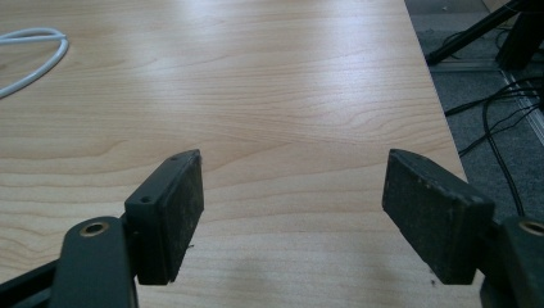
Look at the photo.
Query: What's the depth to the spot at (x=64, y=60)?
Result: about 26.6 centimetres
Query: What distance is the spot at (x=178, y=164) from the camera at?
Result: about 9.0 centimetres
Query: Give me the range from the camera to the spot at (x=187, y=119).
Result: about 18.9 centimetres
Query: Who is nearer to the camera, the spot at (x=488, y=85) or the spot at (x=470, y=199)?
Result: the spot at (x=470, y=199)
